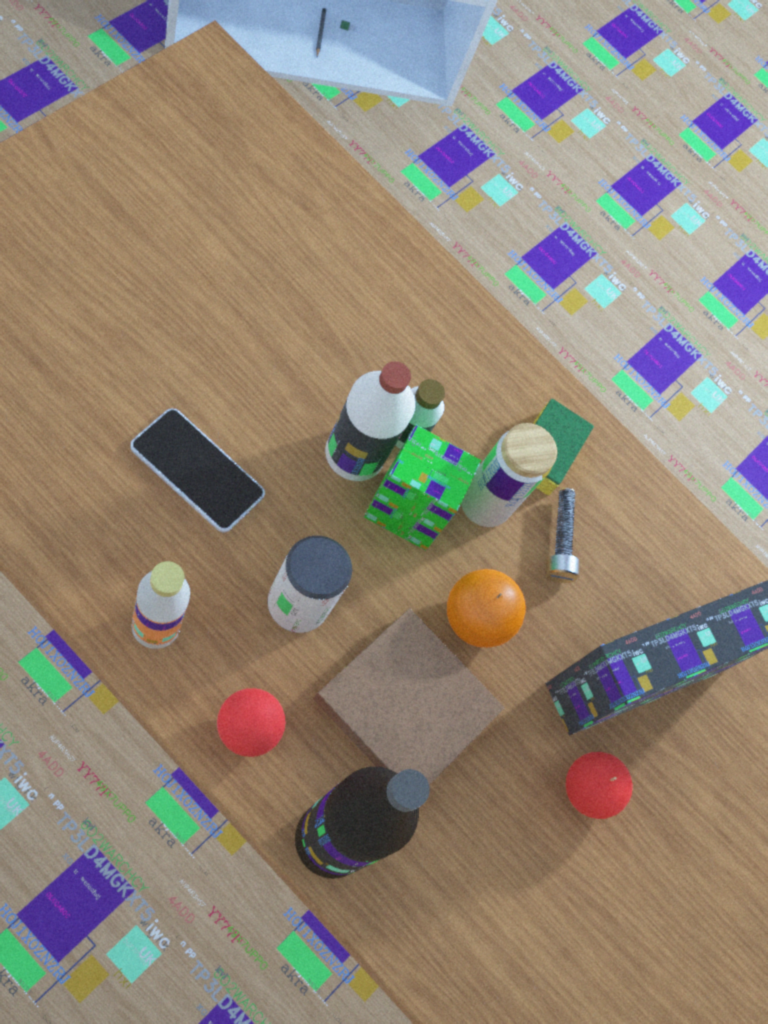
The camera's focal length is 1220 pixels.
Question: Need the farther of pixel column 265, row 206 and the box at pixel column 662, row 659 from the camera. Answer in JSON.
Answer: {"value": "pixel column 265, row 206"}

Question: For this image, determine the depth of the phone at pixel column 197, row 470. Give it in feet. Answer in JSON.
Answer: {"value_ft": 4.3}

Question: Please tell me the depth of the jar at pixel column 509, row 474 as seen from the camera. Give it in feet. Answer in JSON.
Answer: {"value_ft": 4.1}

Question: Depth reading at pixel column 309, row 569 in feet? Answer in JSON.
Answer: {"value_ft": 3.9}

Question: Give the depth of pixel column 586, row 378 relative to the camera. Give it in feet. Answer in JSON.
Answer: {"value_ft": 7.7}

